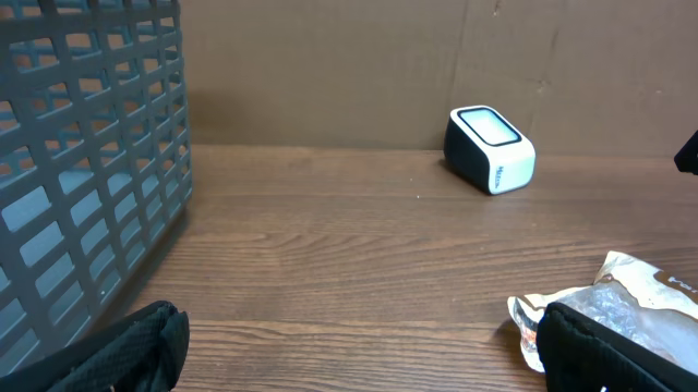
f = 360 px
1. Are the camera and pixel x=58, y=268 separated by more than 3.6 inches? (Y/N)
Y.
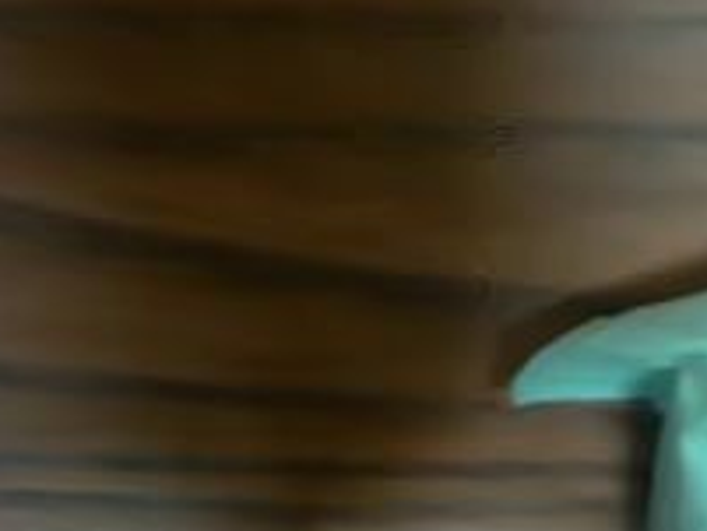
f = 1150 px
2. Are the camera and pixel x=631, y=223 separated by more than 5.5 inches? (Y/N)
N.
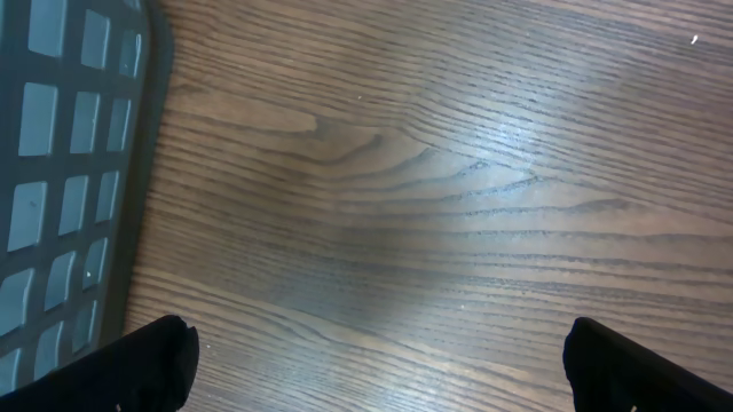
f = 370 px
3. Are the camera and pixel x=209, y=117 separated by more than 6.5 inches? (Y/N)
Y.
